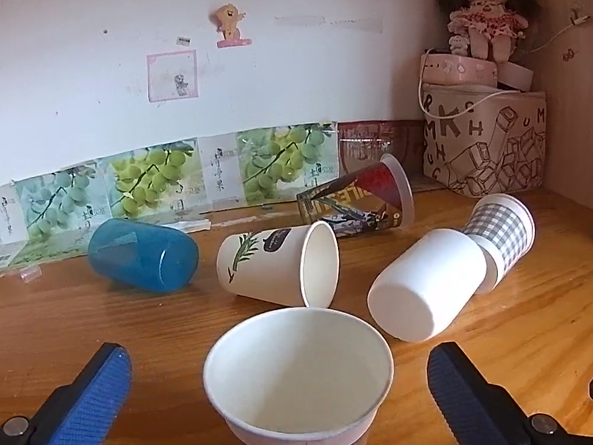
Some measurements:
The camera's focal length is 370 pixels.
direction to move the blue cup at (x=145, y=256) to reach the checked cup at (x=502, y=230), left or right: right
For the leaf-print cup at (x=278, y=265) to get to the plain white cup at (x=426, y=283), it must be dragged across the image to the right.
